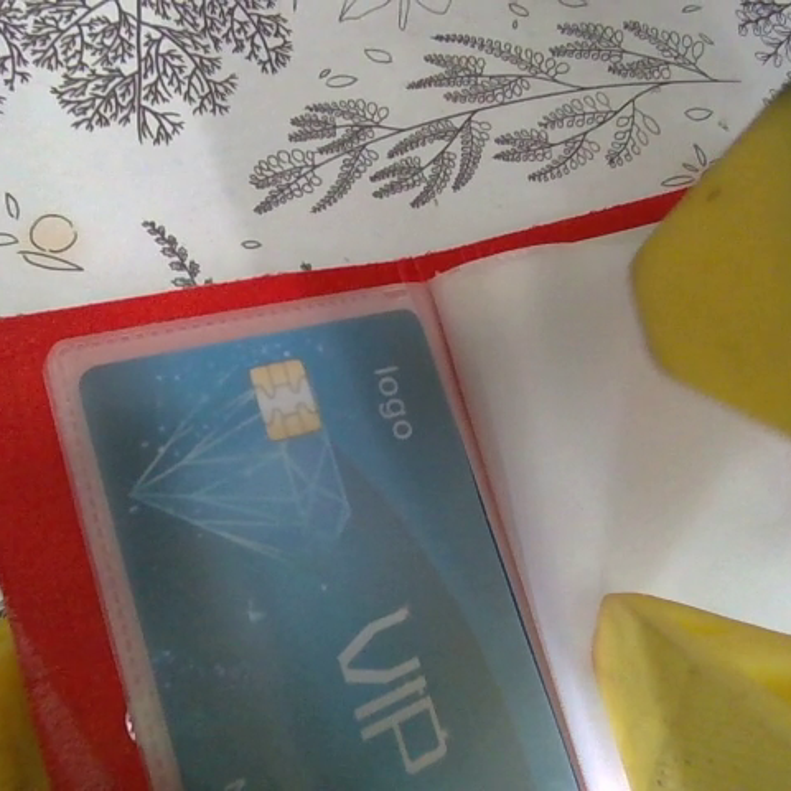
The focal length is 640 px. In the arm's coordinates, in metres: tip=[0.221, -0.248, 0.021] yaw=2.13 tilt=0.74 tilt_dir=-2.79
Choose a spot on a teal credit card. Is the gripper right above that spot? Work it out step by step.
Teal credit card: at (325, 605)
Going straight down, the gripper lands at: (337, 631)
Error right in the image ≈ -0.003 m
Error up in the image ≈ 0.004 m
Image right, in the arm's axes = (cos(yaw), sin(yaw)) = (cos(2.13), sin(2.13)) = (-0.531, 0.848)
Image up, in the arm's axes = (-sin(yaw), cos(yaw)) = (-0.848, -0.531)
Move = error right × image right + error up × image up = -0.003 × (-0.531, 0.848) + 0.004 × (-0.848, -0.531) = (-0.002, -0.005) m
Target = tip + move = (0.221, -0.248) + (-0.002, -0.005) = (0.219, -0.253) m
Length of the move = √((-0.002)² + (-0.005)²) = 0.005 m
Lined up (within 0.02 m)? 0.005 < 0.02, so yes
